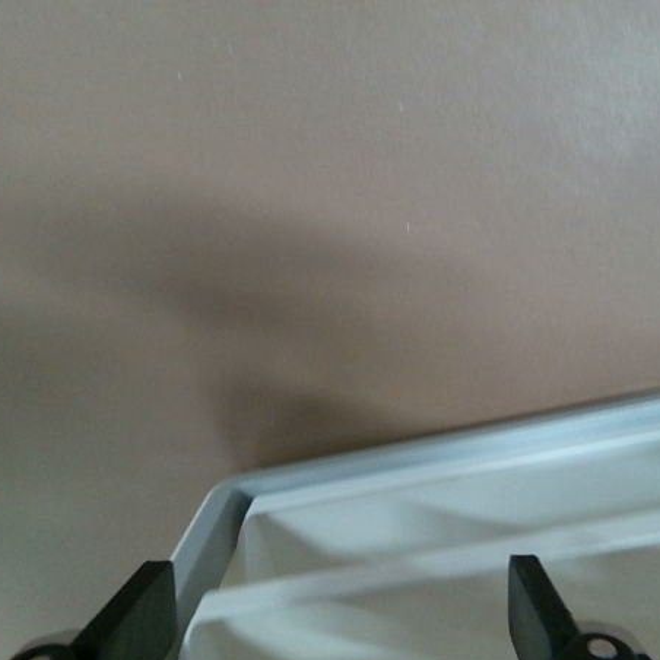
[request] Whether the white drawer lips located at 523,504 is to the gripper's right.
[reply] Yep
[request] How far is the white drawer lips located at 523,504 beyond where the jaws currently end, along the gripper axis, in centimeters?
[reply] 7.2
